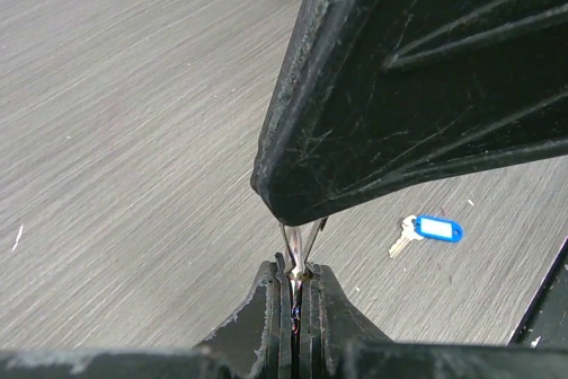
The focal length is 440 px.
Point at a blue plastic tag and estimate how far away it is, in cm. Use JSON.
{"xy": [428, 226], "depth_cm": 42.4}
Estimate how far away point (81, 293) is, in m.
0.35
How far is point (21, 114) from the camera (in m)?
0.43
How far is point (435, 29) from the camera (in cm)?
6.6
